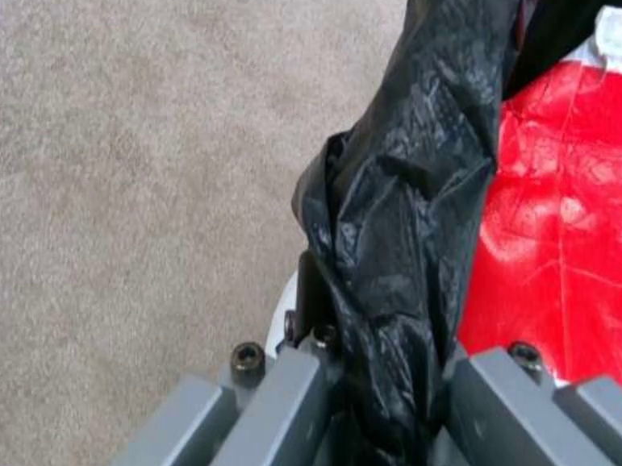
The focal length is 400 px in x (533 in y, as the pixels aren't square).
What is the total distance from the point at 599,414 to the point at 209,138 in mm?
492

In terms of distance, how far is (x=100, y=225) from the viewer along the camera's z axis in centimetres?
43.2

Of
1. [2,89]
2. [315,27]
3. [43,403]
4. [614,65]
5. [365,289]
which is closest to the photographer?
[365,289]

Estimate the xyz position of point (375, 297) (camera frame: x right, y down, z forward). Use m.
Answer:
(0.014, 0.011, 0.086)

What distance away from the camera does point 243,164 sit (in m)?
0.517

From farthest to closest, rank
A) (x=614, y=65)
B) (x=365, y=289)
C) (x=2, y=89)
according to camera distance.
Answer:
(x=2, y=89), (x=614, y=65), (x=365, y=289)

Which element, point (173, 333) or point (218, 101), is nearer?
point (173, 333)

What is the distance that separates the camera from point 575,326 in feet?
0.396

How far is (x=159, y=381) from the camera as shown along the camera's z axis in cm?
40.8

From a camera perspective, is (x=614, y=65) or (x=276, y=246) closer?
(x=614, y=65)

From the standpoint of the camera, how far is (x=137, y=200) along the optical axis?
455 millimetres

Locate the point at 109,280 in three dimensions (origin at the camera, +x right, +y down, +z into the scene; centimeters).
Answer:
(-21.2, 3.8, 41.8)

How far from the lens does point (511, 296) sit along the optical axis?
12.8cm

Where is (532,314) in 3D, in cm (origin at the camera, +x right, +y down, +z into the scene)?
(7.2, 2.0, 12.5)

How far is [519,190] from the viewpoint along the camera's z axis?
0.137 meters

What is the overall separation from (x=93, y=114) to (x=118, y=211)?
0.322 ft

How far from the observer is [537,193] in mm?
136

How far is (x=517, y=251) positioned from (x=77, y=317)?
16.12 inches

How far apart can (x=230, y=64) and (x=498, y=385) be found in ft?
1.783

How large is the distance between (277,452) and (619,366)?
4.40 inches

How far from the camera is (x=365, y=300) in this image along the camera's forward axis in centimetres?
8.6

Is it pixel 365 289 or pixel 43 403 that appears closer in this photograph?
pixel 365 289

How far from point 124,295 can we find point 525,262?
1.306 ft
